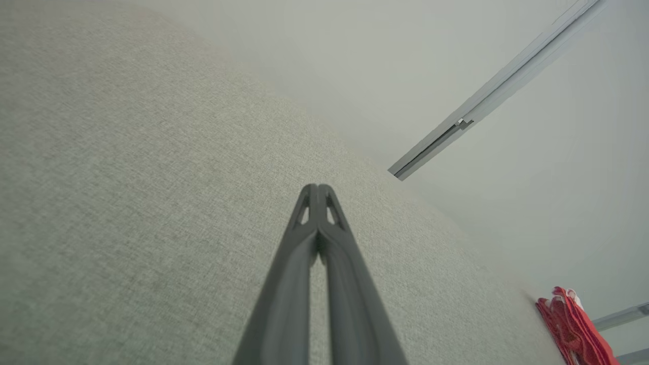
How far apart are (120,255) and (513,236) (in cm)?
104.4

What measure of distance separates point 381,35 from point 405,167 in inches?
15.02

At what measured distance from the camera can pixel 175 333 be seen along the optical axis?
0.13 metres

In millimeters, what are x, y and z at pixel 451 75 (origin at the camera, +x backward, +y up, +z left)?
(-617, 247, -320)

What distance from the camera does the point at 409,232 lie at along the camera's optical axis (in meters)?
0.33

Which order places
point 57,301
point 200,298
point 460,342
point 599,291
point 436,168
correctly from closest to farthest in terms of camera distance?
point 57,301
point 200,298
point 460,342
point 436,168
point 599,291

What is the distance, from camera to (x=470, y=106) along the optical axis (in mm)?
647

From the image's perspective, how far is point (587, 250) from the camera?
0.80 meters

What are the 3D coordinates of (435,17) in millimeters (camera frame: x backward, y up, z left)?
(-559, 360, -256)

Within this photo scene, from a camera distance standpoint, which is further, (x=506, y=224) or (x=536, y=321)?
(x=506, y=224)

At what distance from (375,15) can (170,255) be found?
0.64 meters

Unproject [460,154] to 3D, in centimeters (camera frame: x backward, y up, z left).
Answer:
(-72.3, 5.7, -40.0)

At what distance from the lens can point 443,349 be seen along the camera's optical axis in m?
0.23

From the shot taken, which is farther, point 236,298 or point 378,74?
point 378,74

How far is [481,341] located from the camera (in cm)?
26.7

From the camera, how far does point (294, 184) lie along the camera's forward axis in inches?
10.03

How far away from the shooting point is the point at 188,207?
0.569 ft

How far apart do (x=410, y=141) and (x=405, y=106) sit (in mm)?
105

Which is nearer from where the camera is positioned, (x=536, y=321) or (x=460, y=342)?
(x=460, y=342)

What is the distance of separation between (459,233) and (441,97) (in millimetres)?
374

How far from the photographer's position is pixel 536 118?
0.63m

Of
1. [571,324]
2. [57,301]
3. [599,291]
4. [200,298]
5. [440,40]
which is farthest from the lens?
[599,291]

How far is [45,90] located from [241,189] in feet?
0.51
